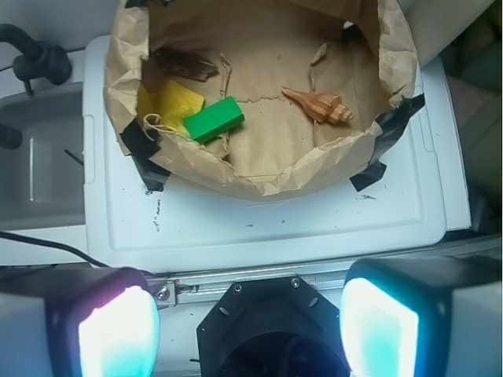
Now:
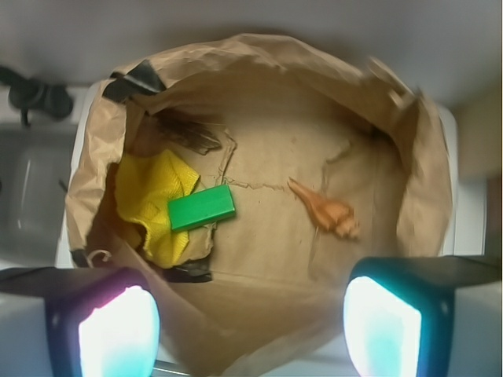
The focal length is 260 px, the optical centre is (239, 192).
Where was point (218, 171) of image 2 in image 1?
[219, 93]
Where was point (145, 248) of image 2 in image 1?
hidden
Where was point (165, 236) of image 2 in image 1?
hidden
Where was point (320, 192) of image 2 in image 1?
[310, 92]
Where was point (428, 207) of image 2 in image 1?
[398, 51]
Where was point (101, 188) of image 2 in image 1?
[138, 78]
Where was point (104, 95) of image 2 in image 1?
[126, 6]
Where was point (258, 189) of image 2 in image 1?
[258, 102]
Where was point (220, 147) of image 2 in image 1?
[217, 72]
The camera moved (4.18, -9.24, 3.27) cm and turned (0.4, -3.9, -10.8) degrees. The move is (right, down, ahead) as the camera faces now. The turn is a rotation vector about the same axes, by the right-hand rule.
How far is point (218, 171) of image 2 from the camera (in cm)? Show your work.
In image 1: (219, 93)
Lens distortion: small
Corrected for the turn = (219, 93) rotated by (-0.4, 3.9, 10.8) degrees = (255, 95)
Disparity in y = 95 - 171 = -76 px
Pixels from centre = 95 - 192 = -97 px
Depth = (focal length × move down - pixels from centre × move ahead) / disparity = (260 × (-9.24) - (-97) × 3.27) / (-76) = (-2402.4 - (-317.19)) / (-76) = -2085.21 / (-76) = 27.4 cm
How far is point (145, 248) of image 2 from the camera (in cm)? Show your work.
In image 1: hidden, so can't triangulate
Depth by eye ≈ 21.1 cm
